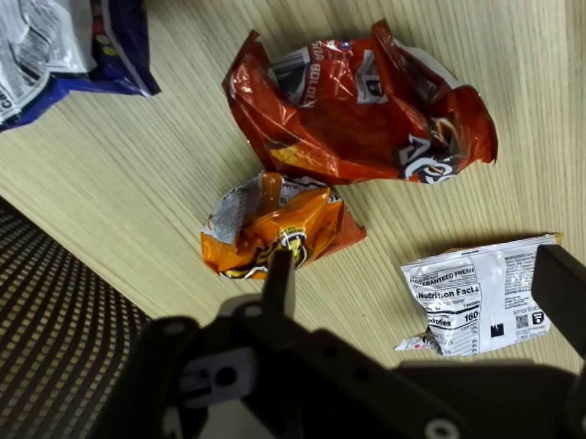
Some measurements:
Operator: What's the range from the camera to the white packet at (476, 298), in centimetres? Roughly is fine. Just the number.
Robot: 31
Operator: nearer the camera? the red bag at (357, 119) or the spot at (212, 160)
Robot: red bag at (357, 119)
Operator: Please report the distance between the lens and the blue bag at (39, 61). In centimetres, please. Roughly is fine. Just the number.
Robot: 20
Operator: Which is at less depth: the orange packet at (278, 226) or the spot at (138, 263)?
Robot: orange packet at (278, 226)
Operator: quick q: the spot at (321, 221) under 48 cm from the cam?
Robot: yes
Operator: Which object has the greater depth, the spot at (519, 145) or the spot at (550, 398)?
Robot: spot at (519, 145)
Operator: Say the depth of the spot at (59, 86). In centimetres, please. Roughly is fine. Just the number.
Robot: 21
